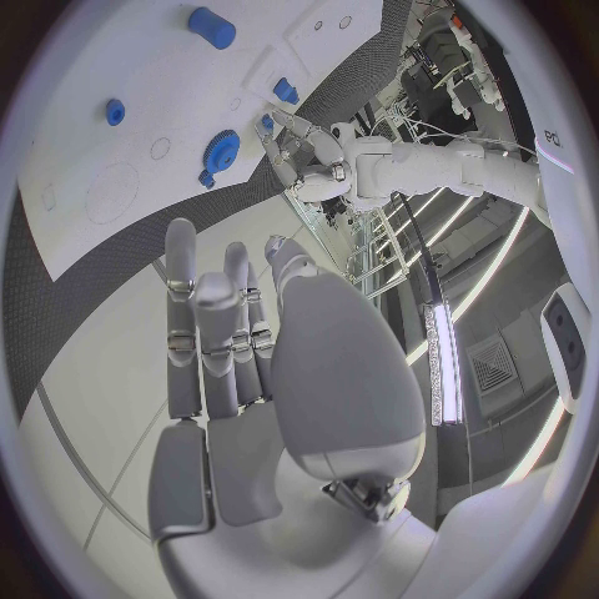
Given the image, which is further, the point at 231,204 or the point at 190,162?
the point at 231,204

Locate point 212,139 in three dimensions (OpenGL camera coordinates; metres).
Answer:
(-0.114, 0.180, -0.179)

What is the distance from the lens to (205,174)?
0.722 feet

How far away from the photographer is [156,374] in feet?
2.948

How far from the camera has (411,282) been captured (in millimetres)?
2206

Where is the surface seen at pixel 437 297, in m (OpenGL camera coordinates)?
(0.578, 0.005, -0.531)

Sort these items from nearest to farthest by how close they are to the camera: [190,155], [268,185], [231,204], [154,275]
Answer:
[190,155]
[231,204]
[268,185]
[154,275]

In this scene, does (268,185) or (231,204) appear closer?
(231,204)

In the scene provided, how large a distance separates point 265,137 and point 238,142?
0.137 ft

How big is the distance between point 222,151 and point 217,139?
18 mm

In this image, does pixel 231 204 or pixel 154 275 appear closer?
pixel 231 204

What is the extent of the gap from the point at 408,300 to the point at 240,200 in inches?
98.97

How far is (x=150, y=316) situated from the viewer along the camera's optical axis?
0.926 m

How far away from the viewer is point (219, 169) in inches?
8.55

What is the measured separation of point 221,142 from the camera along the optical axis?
0.614 feet

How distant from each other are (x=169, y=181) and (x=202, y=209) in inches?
5.88

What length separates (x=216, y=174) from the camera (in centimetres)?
25.9

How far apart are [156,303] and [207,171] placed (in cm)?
113.6

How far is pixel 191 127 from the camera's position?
5.36 inches

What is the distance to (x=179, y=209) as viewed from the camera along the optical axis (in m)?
0.244

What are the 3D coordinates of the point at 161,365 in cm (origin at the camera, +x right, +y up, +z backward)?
(-93.1, -37.2, -94.0)

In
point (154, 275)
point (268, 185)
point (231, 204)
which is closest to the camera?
point (231, 204)

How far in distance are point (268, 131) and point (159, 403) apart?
1371 millimetres
